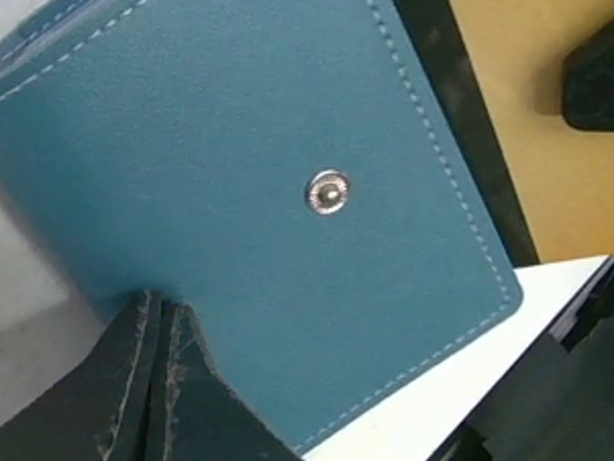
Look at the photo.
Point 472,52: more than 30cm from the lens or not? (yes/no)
no

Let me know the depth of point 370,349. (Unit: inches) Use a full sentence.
In this image, the depth of point 370,349 is roughly 6.5in.

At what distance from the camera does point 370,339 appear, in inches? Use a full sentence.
Point 370,339 lies at roughly 6.5in from the camera.

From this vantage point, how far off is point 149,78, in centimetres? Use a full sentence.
In this image, the depth of point 149,78 is roughly 12.9cm.

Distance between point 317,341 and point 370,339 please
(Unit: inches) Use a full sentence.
The direct distance between point 317,341 and point 370,339 works out to 0.4in.

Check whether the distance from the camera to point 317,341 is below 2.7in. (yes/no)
no

